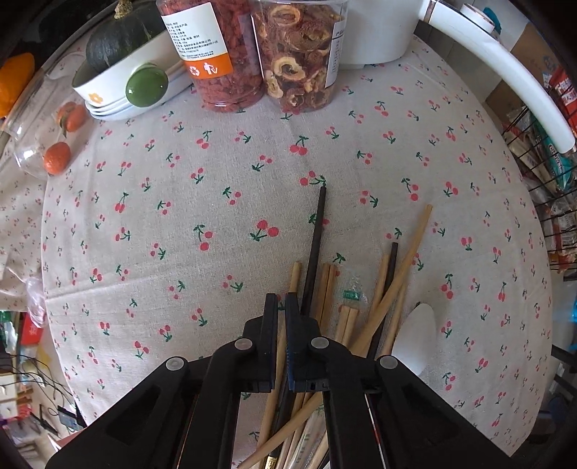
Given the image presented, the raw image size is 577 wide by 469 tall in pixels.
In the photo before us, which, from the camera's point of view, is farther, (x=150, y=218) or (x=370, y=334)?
(x=150, y=218)

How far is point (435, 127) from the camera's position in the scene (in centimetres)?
14.6

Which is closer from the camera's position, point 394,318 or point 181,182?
point 394,318

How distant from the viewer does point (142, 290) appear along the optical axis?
13.4cm

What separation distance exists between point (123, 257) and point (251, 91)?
0.526 ft

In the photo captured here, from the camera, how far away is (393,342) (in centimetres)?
12.2

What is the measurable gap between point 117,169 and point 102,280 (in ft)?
0.323

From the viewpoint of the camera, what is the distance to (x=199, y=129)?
153 mm

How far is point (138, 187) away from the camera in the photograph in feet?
0.483

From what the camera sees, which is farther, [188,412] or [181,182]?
[181,182]

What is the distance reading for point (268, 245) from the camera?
13.6 centimetres

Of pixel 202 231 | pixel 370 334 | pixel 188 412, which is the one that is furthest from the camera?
pixel 202 231

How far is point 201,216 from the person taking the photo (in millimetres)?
141

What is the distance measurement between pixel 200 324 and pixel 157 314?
0.113 feet

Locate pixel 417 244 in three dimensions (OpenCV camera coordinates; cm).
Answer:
(9.3, 0.1, 13.1)

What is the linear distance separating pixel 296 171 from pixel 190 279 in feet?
0.328

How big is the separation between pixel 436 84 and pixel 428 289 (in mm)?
225

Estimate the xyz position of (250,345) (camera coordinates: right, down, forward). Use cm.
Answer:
(-1.1, 3.4, 6.9)

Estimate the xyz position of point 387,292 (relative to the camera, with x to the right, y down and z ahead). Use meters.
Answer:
(0.066, 0.030, 0.124)

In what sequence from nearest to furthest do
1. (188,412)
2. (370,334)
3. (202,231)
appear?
(188,412), (370,334), (202,231)

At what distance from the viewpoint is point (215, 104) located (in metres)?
0.146

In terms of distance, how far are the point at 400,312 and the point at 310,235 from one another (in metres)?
0.078

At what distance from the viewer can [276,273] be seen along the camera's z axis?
133mm
